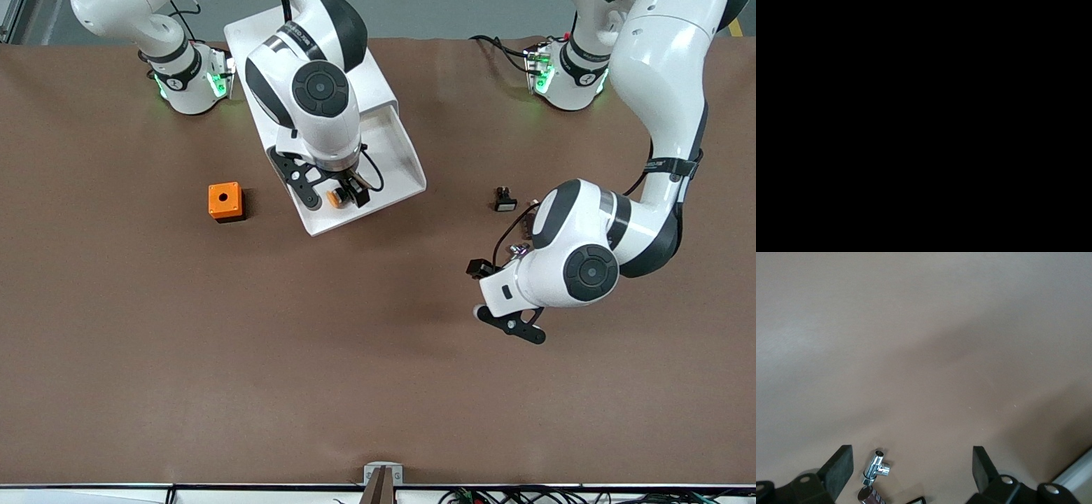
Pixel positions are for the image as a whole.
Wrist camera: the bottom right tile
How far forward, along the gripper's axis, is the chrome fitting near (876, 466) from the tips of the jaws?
about 6.4 inches
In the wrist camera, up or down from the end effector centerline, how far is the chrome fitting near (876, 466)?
down: 3.7 inches
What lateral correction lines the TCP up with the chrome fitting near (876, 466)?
left: 2.8 inches
